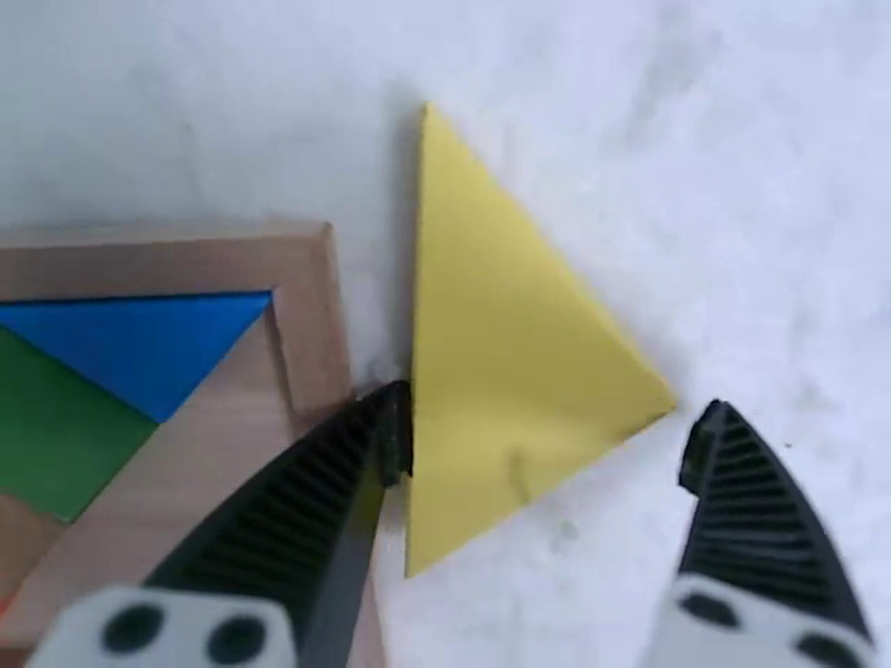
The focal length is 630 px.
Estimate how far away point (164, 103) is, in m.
0.109
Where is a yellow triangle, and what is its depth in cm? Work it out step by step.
Position in the image: (507, 394)
Edges: (414, 340), (634, 345)
Apparent size = sqrt((634 - 414)^2 + (345 - 340)^2) = 220 px
True size: about 4.2 cm
Depth = focal length * true size / apparent size = 630 * 4.2 / 220 = 12.0 cm
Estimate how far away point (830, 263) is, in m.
0.116
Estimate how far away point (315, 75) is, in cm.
10.5
